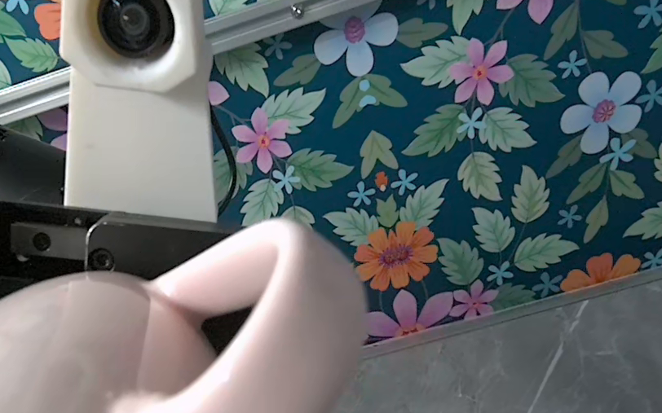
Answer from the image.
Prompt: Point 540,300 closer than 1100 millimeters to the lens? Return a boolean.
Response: True

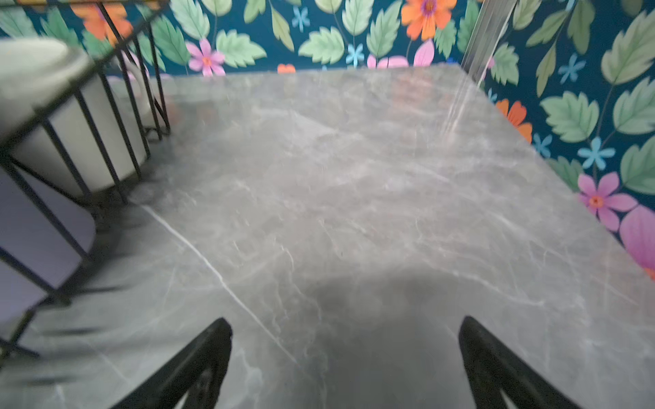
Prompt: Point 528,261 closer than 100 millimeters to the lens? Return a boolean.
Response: False

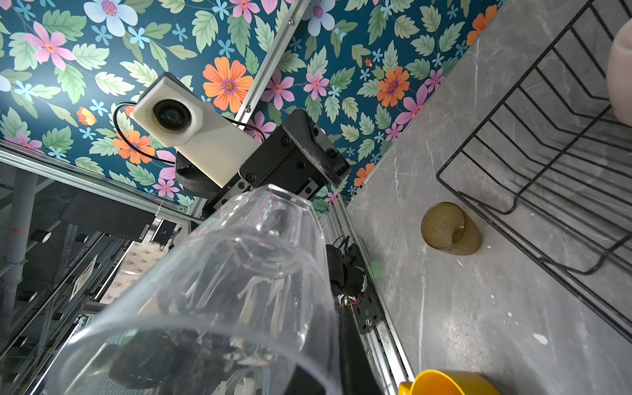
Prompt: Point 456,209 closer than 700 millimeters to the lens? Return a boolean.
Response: True

